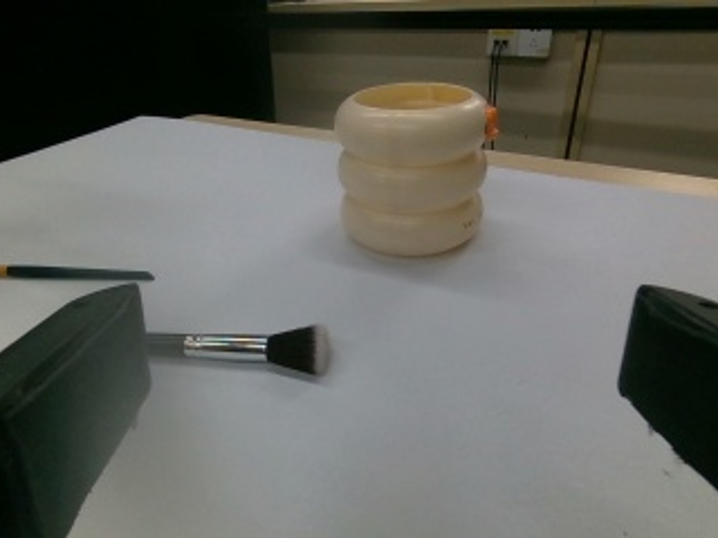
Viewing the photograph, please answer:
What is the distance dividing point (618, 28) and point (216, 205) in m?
0.950

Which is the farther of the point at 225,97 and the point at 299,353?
the point at 225,97

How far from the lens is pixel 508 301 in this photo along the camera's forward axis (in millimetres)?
289

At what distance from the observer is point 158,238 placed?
1.235 ft

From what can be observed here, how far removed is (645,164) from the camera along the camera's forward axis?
4.622 feet

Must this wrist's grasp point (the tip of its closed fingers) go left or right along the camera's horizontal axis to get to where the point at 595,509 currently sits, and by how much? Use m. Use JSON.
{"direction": "right", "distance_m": 0.082}

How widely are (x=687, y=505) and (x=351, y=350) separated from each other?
0.152 m

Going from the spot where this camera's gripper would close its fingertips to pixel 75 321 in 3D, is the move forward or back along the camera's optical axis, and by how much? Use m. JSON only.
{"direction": "back", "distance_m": 0.042}

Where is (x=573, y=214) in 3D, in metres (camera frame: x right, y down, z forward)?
(0.165, -0.042, 0.381)

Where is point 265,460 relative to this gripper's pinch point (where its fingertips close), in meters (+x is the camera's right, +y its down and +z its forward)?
(-0.043, 0.074, 0.090)

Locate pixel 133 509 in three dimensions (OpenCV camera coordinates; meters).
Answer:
(-0.088, 0.094, 0.185)

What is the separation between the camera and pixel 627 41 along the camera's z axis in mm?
1295

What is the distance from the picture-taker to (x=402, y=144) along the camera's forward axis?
0.289 meters

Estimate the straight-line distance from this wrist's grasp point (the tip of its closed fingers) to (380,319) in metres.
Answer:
0.169

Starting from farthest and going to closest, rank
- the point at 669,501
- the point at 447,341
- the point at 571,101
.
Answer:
1. the point at 571,101
2. the point at 447,341
3. the point at 669,501

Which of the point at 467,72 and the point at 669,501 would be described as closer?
the point at 669,501

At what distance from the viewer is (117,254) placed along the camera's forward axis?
35.8 cm

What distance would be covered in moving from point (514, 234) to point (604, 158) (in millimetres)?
1289

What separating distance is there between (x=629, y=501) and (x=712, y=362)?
0.478 ft

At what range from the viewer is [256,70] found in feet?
4.636

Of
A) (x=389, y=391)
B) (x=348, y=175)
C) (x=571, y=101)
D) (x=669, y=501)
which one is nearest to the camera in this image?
(x=669, y=501)

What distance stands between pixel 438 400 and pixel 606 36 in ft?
4.652

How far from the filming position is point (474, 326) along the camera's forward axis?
272mm

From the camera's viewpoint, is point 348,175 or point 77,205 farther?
point 77,205

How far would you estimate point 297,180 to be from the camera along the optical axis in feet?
1.528

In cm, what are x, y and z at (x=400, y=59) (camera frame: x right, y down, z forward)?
(13.3, -67.8, 157.5)

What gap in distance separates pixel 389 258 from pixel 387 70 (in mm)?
1438
